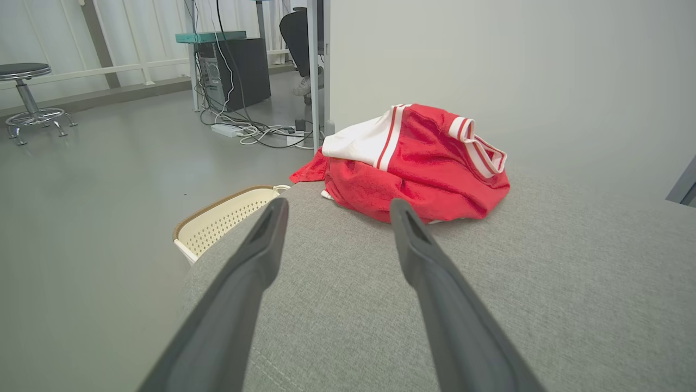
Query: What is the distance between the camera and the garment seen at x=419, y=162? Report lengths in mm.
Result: around 314 mm
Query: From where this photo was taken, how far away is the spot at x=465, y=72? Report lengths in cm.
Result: around 72.5 cm
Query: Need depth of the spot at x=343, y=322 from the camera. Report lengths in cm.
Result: around 20.9 cm
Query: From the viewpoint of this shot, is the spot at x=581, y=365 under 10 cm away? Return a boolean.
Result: false
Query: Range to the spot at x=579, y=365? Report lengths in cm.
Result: around 17.7 cm
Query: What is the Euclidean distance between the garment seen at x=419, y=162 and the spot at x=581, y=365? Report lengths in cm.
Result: around 22.2 cm
